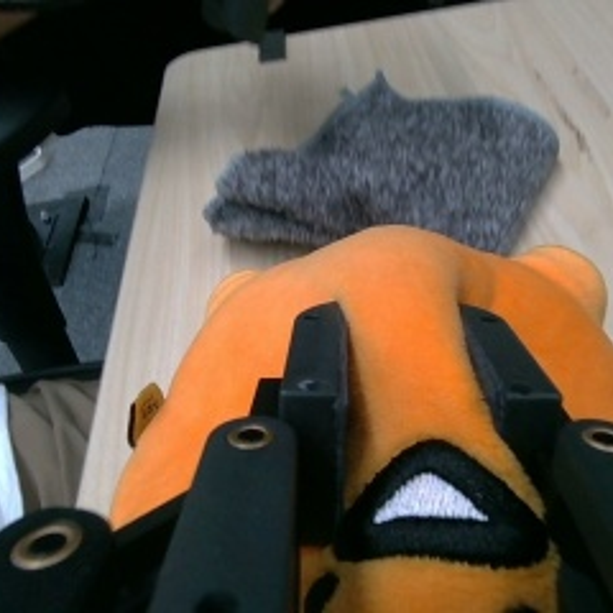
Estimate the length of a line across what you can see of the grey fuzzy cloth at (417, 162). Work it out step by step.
Real size ≈ 16.1 cm
Endpoints: (235, 157), (551, 166)
Size in pixels = √((551 − 235)² + (166 − 157)²) = 316 px
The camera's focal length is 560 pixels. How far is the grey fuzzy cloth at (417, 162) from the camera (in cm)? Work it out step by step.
Distance from the camera = focal length × real size ÷ size in pixels = 560 × 16.1 ÷ 316 = 28.5 cm
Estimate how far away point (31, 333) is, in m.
0.507
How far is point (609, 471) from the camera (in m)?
0.063
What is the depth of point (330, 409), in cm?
7.1
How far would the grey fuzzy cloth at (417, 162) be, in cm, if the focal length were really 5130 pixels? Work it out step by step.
Distance from the camera = focal length × real size ÷ size in pixels = 5130 × 16.1 ÷ 316 = 261.4 cm
